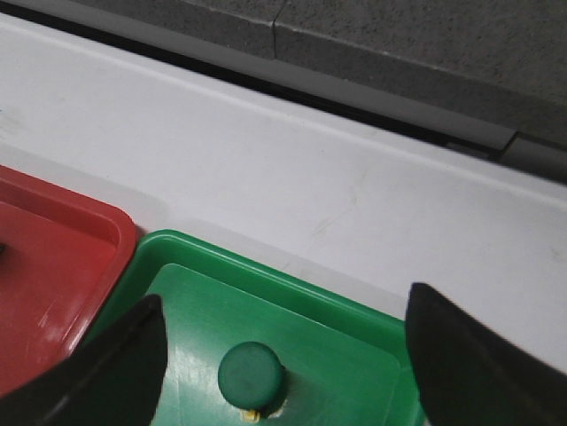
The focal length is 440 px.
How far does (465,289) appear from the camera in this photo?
0.360m

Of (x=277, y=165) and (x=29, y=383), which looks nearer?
(x=29, y=383)

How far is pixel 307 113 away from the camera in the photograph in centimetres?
44.9

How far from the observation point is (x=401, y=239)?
0.381 metres

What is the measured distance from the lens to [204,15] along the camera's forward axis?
389 millimetres

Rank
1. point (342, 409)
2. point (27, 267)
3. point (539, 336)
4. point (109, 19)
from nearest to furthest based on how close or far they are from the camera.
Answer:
point (342, 409) < point (539, 336) < point (27, 267) < point (109, 19)

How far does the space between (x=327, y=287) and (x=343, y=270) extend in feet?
0.067

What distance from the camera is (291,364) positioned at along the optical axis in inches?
13.16

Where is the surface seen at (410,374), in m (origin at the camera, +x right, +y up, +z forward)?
(0.095, -0.126, 0.321)

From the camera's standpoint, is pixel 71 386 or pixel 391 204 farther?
pixel 391 204

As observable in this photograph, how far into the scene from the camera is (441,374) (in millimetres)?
93

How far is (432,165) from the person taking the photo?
1.364ft

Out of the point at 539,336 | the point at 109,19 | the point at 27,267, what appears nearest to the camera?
the point at 539,336

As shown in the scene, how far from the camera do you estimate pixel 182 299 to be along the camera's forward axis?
35.8 centimetres

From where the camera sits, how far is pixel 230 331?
346mm

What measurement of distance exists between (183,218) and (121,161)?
9.4cm

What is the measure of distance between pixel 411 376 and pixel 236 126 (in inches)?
10.90

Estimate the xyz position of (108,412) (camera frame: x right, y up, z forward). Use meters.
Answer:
(-0.031, -0.038, 0.080)

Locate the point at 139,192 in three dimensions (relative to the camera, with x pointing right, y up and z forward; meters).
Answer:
(-0.133, 0.010, 0.411)

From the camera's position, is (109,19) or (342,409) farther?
(109,19)

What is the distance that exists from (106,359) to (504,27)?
393 mm

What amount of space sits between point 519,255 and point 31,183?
0.425m

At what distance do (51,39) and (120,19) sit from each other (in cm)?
10.8
